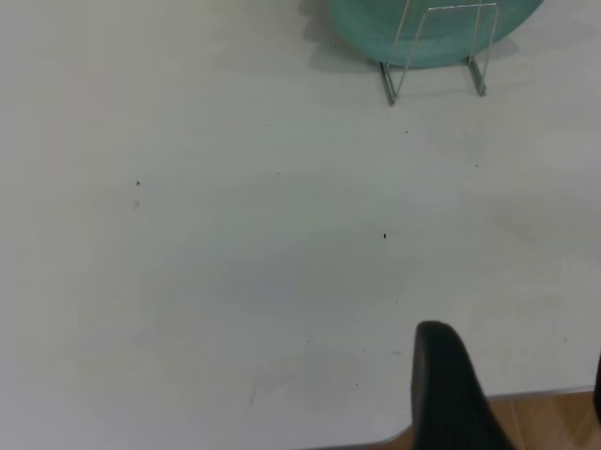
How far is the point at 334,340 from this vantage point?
0.410 meters

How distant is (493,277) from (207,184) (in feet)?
0.802

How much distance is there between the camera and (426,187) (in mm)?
474

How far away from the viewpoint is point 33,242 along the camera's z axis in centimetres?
47.5

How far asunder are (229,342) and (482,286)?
18.9 cm

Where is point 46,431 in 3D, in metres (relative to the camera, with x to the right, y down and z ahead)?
(-0.177, 0.135, 0.393)

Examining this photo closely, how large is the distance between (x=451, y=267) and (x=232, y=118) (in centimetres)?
24.0

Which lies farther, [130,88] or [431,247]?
[130,88]

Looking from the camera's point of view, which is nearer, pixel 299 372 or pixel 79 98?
pixel 299 372

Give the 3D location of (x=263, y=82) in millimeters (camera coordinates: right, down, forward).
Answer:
(-42, -144, 550)

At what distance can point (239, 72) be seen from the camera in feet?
1.831

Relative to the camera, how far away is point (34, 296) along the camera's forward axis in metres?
0.449

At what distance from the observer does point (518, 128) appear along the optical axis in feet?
1.640

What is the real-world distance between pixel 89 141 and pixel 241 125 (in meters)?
0.138

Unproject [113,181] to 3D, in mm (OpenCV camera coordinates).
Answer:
(-168, -44, 500)

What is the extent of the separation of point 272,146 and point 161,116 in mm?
112

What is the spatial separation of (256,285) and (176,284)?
0.063 metres

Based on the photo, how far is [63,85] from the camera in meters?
0.562

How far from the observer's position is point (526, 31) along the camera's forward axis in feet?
1.837

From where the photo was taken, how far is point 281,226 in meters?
0.464

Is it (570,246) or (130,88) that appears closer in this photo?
(570,246)
